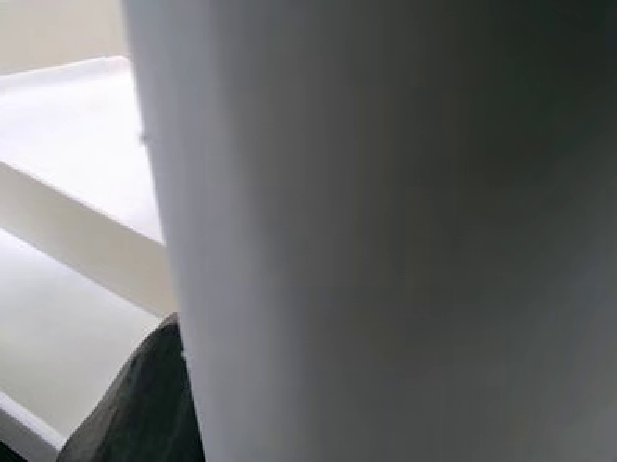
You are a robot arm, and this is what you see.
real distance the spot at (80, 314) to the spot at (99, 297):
0.8 centimeters
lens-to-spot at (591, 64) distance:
4.1 centimeters
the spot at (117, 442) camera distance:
6.0 centimeters
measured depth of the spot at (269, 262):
5.2 centimeters
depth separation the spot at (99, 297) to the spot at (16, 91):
9.0 centimeters
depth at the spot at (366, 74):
4.3 centimeters
